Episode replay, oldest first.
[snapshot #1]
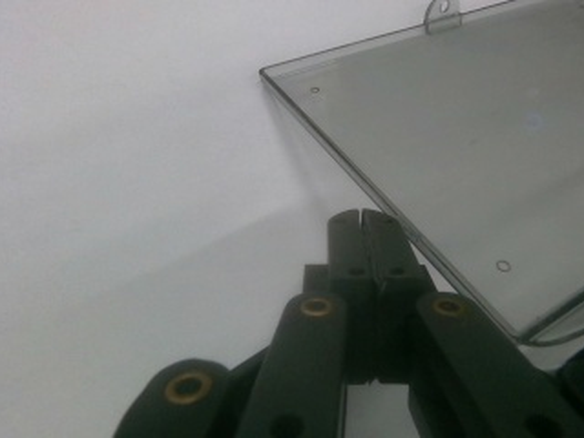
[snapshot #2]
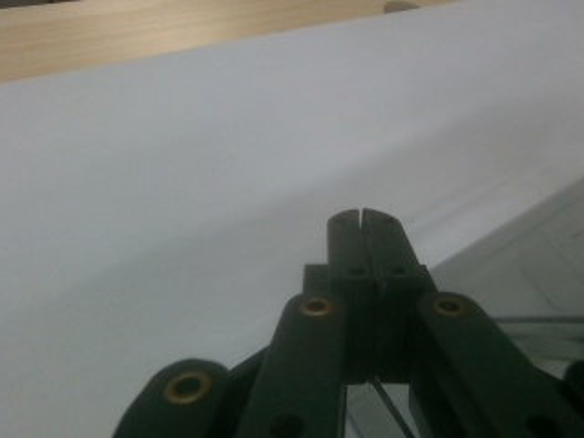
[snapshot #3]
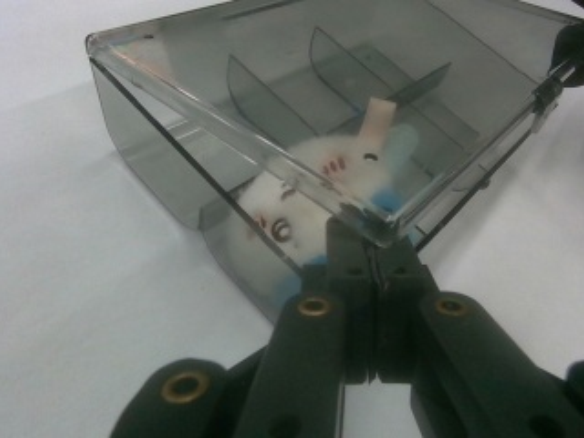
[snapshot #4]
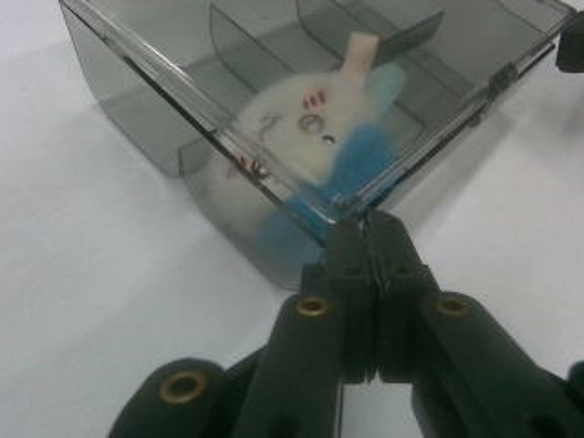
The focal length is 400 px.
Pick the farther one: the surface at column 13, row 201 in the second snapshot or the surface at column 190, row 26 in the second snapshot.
The surface at column 190, row 26 in the second snapshot
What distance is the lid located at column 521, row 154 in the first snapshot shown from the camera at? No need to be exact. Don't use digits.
Six inches
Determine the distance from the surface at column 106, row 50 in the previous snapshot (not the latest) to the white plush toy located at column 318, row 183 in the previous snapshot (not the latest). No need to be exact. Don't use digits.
Four inches
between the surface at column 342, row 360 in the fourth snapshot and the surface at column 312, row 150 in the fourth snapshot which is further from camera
The surface at column 312, row 150 in the fourth snapshot
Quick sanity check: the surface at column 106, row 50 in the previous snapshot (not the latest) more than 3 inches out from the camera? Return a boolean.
True
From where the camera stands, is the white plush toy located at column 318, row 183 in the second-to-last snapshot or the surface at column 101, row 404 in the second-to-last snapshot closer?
The white plush toy located at column 318, row 183 in the second-to-last snapshot
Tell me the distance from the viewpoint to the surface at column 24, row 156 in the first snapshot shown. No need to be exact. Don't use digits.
Five inches
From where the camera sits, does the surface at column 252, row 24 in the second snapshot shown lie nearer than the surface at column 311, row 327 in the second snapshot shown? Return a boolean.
False
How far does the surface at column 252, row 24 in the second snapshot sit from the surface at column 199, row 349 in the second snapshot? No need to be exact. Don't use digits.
Eleven inches
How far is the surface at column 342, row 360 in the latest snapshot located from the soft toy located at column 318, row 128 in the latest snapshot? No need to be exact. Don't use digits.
Three inches
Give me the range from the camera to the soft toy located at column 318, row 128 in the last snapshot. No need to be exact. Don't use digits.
Five inches
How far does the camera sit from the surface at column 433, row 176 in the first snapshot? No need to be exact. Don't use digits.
Five inches
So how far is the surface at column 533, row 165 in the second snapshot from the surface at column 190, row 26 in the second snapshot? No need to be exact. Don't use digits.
Eleven inches
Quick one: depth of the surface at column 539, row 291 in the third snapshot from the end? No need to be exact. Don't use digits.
Eight inches
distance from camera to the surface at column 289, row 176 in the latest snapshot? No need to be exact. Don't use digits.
Five inches
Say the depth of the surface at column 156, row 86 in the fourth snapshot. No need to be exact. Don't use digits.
Five inches
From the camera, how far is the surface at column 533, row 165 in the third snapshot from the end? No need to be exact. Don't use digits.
Ten inches
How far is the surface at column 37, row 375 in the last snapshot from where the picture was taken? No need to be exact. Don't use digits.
Five inches
